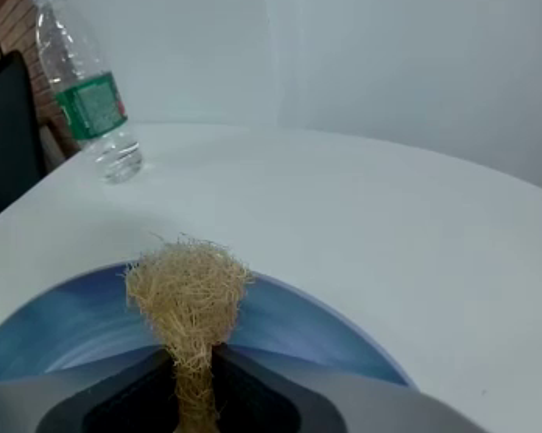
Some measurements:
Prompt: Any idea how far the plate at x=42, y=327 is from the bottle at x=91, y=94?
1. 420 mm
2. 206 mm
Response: 2

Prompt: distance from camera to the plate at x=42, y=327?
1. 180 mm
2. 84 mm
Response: 2

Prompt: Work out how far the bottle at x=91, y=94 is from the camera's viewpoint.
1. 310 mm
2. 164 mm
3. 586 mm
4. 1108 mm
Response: 2

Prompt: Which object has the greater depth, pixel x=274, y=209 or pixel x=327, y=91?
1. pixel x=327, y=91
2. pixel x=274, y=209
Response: 1

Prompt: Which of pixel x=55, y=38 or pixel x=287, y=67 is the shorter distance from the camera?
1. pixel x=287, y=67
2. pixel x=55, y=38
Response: 2

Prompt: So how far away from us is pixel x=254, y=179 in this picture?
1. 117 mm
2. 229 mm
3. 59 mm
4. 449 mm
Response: 2

